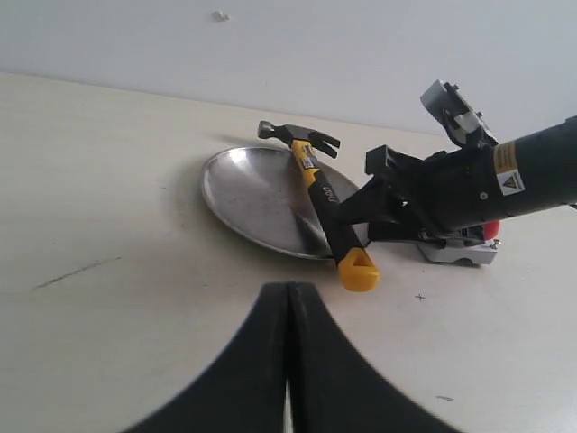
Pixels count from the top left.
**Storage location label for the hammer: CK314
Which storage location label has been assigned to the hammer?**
CK314

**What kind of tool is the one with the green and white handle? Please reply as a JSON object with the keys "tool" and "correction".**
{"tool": "hammer", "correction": "The handle is black and yellow, not green and white."}

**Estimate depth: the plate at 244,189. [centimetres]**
50.1

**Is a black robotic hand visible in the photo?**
Yes, it is.

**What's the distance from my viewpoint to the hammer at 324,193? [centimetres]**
47.1

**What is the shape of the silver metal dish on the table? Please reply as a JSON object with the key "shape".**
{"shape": "round"}

